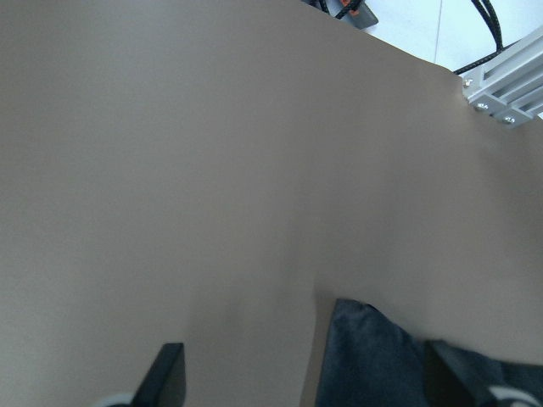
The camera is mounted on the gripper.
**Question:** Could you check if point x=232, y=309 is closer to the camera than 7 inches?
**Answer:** No.

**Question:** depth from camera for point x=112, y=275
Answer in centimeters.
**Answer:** About 22.0 centimeters.

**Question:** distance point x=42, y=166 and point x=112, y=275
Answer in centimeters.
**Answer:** About 7.6 centimeters.

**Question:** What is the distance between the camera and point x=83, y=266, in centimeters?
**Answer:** About 21.7 centimeters.

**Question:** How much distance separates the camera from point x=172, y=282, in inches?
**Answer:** About 9.1 inches.

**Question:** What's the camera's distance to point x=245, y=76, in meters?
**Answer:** About 0.297 meters.

